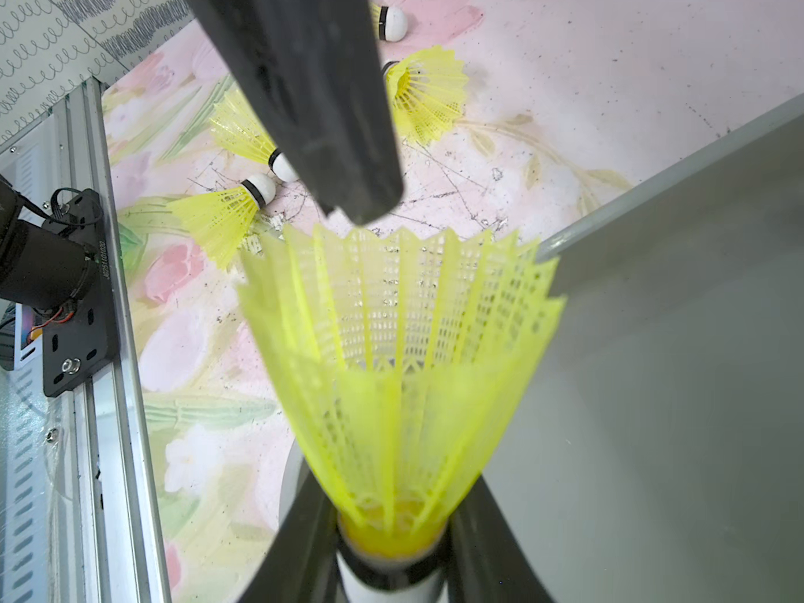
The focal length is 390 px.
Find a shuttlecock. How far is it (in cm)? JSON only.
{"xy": [216, 214], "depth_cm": 30.3}
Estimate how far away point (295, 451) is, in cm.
18.7
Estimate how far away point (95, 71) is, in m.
0.535
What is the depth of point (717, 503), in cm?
17.6
